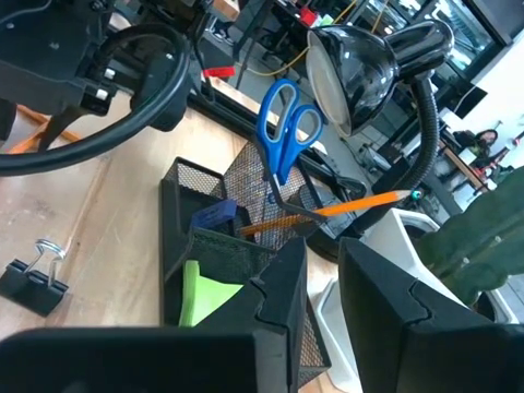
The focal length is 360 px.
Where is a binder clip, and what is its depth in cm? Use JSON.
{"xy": [31, 288], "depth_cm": 19.9}
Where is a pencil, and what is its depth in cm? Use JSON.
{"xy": [390, 197], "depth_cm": 30.0}
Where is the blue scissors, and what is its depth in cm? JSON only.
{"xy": [283, 146], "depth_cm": 34.9}
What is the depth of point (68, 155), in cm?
15.1
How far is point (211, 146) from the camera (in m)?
0.478
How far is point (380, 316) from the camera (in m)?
0.072
